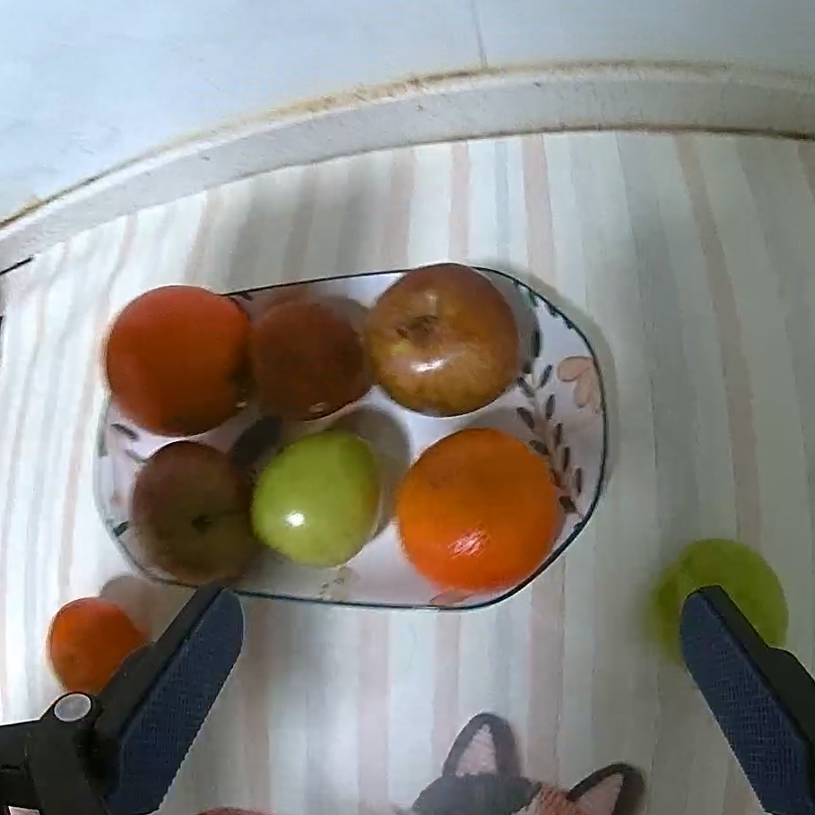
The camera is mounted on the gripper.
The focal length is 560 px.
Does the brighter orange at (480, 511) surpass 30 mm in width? Yes.
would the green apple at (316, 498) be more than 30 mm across Yes.
